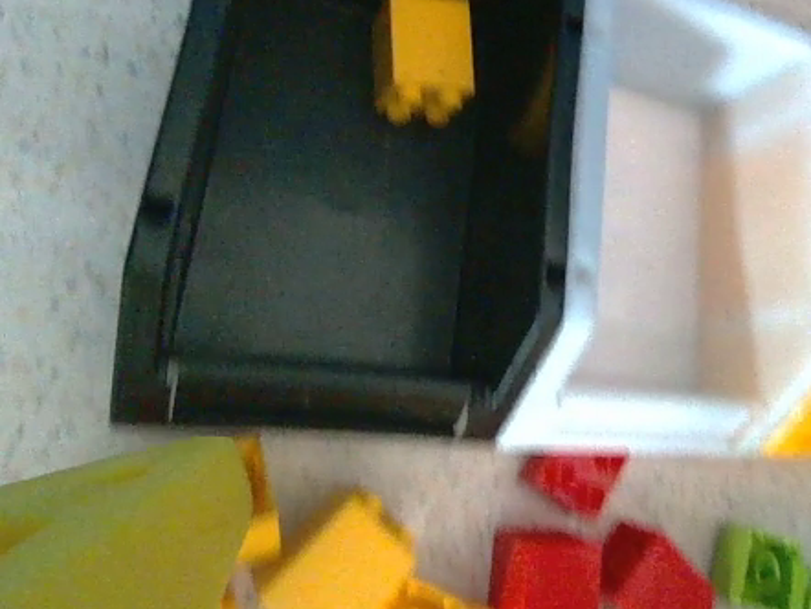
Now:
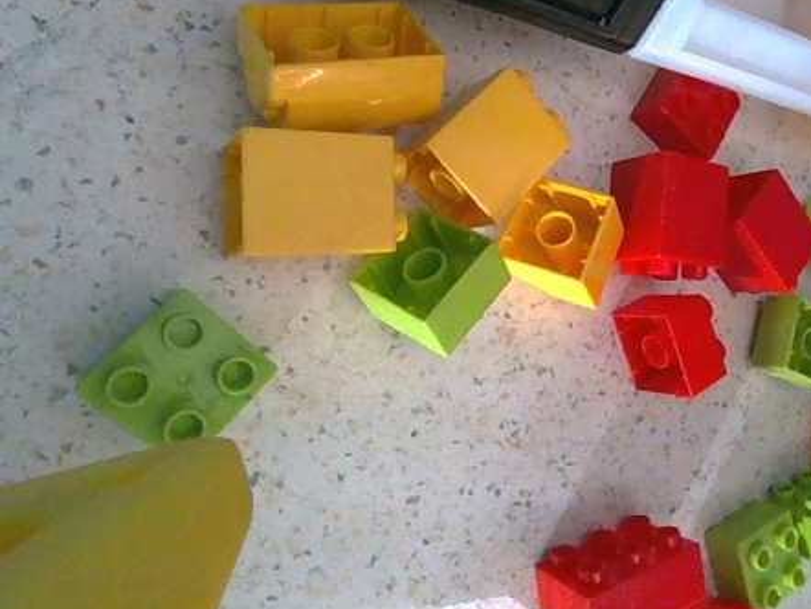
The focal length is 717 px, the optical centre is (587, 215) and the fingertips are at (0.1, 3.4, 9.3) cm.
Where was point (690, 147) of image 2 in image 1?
[571, 512]
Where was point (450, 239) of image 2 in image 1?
out of view
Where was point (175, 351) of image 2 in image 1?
out of view
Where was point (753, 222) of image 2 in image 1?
[632, 595]
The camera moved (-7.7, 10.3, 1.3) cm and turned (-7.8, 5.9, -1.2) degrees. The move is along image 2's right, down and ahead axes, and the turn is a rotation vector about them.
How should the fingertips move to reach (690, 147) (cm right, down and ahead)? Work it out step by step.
In image 1: (571, 512)
Lens distortion: small
Without the rotation = (571, 512) rotated by (7.8, -5.9, 1.2) degrees = (494, 404)
Parallax in y = 404 − 147 = 257 px
Pixels from centre = 404 − 215 = 189 px
Depth = (focal length × move down − pixels from centre × move ahead) ÷ parallax = (717 × 10.3 − 189 × 1.3) ÷ 257 = (7385.1 − 245.7) ÷ 257 = 7139.4 ÷ 257 = 27.8 cm
Right of the camera = (x − centre x) × depth ÷ focal length = (690 − 587) × 27.8 ÷ 717 = 4.0 cm
Down from the camera = (y − centre y) × depth ÷ focal length = (147 − 215) × 27.8 ÷ 717 = -2.6 cm
Offset = (right, down, depth) − fingertips = (4.0, -2.6, 27.8) − (0.1, 3.4, 9.3) = (3.9, -6.0, 18.5) cm
If I closed now, would that point be between the fingertips? no
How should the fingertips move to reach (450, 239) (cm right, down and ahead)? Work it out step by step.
In image 1: out of view, so can't triangulate
Depth ≈ 21.5 cm
Right of the camera = (x − centre x) × depth ÷ focal length = (450 − 587) × 21.5 ÷ 717 = -4.1 cm
Down from the camera = (y − centre y) × depth ÷ focal length = (239 − 215) × 21.5 ÷ 717 = 0.7 cm
Offset = (right, down, depth) − fingertips = (-4.1, 0.7, 21.5) − (0.1, 3.4, 9.3) = (-4.2, -2.7, 12.2) cm
If I closed now, would that point be between the fingertips? no
